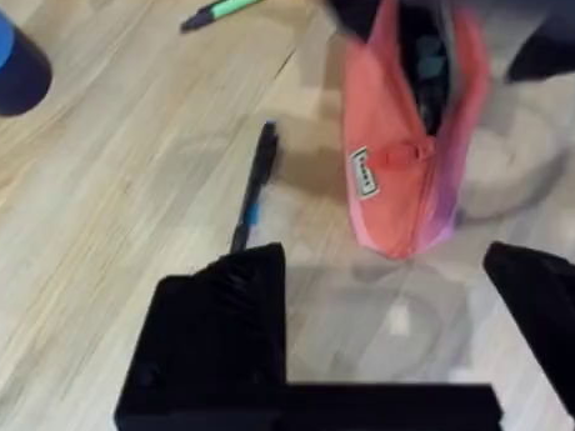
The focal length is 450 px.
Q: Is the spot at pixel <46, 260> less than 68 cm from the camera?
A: Yes.
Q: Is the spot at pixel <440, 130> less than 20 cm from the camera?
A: No.
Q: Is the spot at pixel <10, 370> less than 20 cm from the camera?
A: No.
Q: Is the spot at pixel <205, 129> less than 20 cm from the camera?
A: No.
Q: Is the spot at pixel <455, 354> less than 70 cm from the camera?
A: Yes.
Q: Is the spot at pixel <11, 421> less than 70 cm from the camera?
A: Yes.
